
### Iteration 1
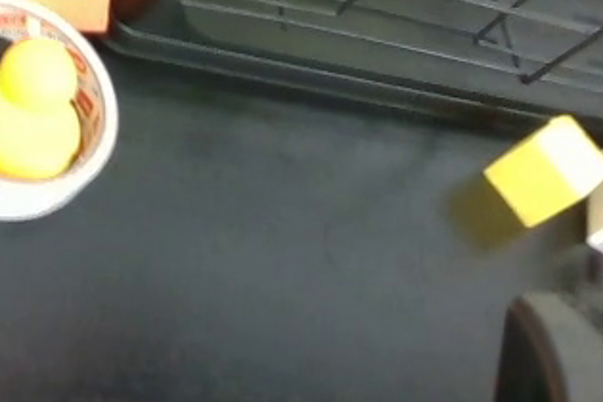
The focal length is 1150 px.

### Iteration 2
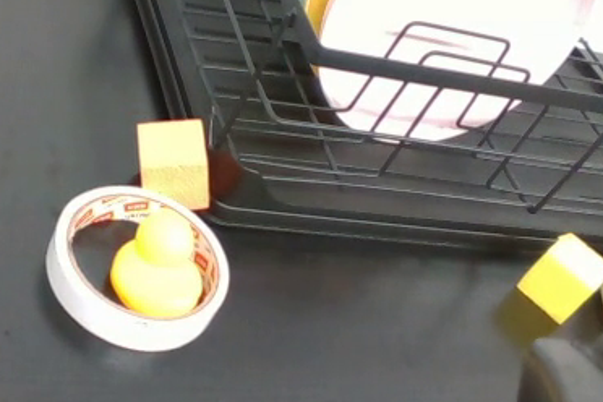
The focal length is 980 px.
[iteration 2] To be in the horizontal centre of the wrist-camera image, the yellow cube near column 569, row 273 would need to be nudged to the left.
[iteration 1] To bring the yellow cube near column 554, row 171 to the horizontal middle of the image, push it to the left.
